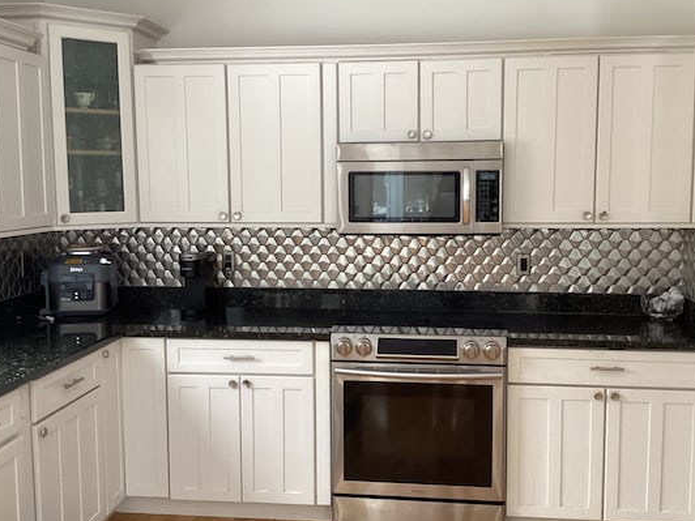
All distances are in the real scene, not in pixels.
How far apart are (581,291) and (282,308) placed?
1548 millimetres

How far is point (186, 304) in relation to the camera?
3.62m

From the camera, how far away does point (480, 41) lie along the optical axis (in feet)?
11.1

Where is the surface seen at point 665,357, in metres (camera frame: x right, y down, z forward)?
(1.35, 0.41, 2.93)

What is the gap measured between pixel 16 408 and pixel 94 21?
180cm

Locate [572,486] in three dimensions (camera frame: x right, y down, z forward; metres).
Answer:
(0.99, 0.99, 3.06)

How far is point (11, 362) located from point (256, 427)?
1089mm

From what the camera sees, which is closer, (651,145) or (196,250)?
(651,145)

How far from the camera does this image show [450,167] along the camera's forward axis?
3.16m

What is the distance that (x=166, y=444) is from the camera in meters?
3.27

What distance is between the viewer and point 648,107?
3.13m

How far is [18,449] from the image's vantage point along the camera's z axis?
8.08 ft

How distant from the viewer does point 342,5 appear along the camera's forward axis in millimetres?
3614

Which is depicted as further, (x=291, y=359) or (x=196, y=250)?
(x=196, y=250)

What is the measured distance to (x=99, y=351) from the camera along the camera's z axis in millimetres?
3056

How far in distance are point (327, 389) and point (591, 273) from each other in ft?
4.82

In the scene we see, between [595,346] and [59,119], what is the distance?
8.54 ft

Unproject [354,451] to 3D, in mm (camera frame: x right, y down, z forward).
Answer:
(32, 853, 3128)

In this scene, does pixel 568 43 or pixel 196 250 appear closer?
pixel 568 43

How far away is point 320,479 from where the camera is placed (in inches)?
126

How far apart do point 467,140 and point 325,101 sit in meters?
0.69
